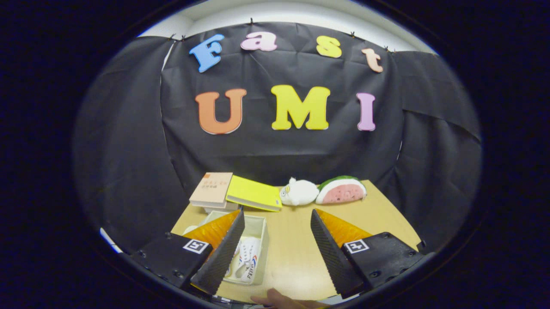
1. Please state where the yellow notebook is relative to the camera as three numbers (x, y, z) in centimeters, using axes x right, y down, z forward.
-10.8, 18.3, 60.1
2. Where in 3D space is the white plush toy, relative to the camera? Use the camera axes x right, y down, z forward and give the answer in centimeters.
9.4, 17.6, 61.2
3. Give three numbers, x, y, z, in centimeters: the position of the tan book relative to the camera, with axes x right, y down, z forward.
-29.9, 15.6, 54.9
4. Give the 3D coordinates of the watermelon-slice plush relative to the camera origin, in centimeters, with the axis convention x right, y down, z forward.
30.3, 17.5, 60.6
